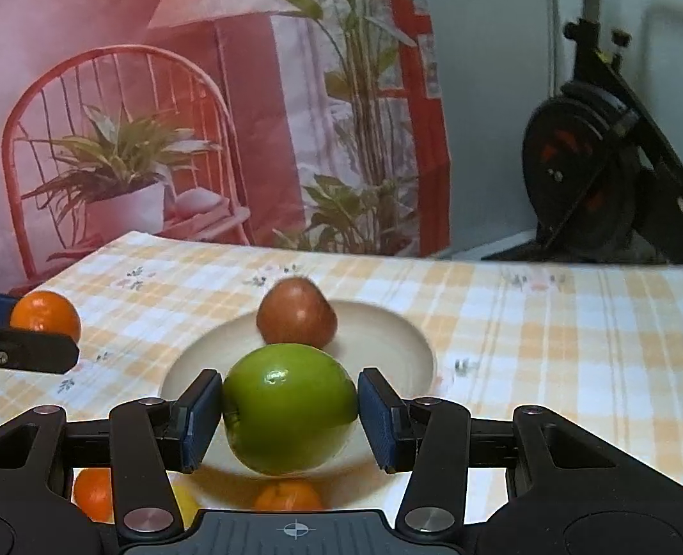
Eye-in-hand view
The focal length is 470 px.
I want to know how far point (617, 70) is from point (32, 184). Use m.

1.320 meters

Is the camera more than 0.28 meters away from the smooth green apple located at (290, 415)? (Y/N)

N

i need the depth for the orange-and-white checked tablecloth located at (600, 364)
Use m.

0.320 meters

Is point (501, 338) farther from the camera than point (617, 70), or is it the other way around?

point (617, 70)

